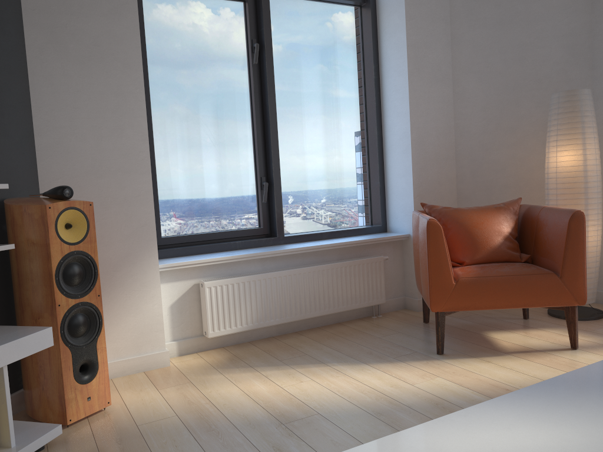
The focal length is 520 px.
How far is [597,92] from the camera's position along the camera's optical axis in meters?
3.83

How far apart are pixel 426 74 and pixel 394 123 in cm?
43

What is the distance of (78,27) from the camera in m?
2.81

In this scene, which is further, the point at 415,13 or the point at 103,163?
the point at 415,13

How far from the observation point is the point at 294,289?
11.7 feet

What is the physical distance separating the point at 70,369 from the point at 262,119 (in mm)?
2201

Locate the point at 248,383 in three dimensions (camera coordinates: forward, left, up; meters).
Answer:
(2.75, 0.28, -0.83)

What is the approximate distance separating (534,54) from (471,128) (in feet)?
2.26

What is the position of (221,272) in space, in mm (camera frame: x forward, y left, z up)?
(3416, 522, -306)

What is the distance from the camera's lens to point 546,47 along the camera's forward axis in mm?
3916

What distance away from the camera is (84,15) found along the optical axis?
2.83m

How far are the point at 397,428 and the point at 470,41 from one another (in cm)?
310

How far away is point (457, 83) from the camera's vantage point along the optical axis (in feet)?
13.5

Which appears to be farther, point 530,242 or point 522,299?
point 530,242

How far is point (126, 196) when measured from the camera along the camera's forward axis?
297 cm

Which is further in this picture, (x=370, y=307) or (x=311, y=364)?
(x=370, y=307)

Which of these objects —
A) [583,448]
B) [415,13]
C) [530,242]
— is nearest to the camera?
[583,448]

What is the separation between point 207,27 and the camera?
3.63m

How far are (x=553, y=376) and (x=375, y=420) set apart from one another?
3.31ft

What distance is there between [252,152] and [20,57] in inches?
63.7

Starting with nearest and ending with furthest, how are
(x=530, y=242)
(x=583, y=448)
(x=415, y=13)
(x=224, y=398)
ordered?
(x=583, y=448)
(x=224, y=398)
(x=530, y=242)
(x=415, y=13)

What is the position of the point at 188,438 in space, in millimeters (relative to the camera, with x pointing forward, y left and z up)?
(2173, 469, -886)

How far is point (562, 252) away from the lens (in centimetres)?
292
